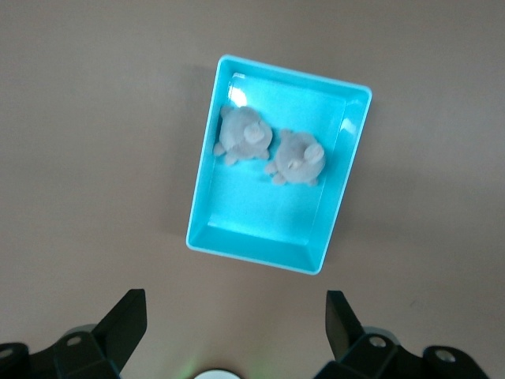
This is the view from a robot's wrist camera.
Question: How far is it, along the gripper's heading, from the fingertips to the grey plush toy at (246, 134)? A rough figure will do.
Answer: roughly 34 centimeters

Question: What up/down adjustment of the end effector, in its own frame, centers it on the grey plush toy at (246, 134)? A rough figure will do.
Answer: up 13 centimeters

